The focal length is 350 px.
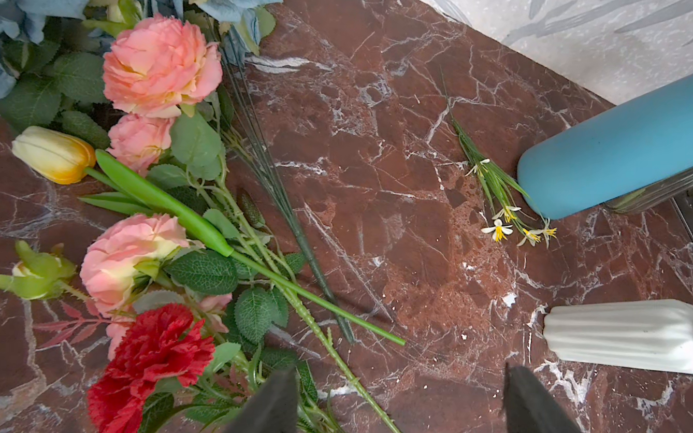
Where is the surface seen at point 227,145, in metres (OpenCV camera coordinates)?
(-0.102, -0.060, 0.323)

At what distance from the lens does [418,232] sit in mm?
387

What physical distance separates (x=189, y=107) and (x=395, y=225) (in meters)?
0.220

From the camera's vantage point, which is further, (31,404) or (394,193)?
(394,193)

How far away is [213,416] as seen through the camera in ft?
0.876

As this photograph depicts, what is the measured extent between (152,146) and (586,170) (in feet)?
1.355

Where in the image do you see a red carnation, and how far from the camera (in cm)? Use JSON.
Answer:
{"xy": [153, 358], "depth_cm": 21.6}

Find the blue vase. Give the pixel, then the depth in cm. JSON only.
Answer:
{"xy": [626, 148], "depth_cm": 30.7}

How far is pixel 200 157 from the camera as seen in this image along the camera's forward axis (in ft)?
0.944

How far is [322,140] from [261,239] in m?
0.120

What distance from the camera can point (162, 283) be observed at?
0.275 metres

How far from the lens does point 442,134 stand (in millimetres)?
430

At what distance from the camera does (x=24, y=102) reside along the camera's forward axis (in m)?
0.288

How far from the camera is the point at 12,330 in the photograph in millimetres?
282

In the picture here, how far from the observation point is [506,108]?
476mm

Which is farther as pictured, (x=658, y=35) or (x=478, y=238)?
(x=658, y=35)

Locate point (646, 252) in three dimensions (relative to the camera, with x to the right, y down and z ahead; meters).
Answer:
(0.485, 0.056, 0.498)

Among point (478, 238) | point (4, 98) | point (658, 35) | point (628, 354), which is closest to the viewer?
point (4, 98)

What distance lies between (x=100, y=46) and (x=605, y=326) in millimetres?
520
